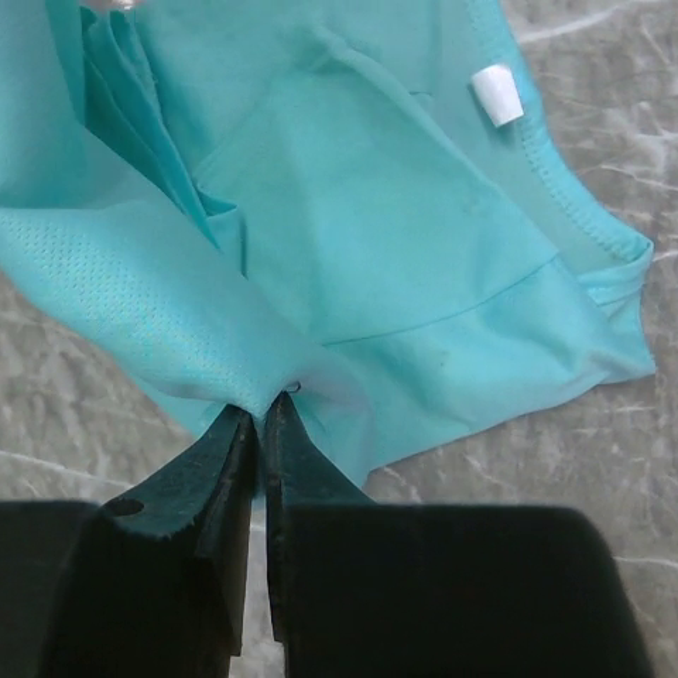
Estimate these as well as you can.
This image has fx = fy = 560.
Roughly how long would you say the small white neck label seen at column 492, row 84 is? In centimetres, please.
2.4
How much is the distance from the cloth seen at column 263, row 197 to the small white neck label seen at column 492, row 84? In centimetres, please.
11.0
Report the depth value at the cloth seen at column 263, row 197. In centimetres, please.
26.1
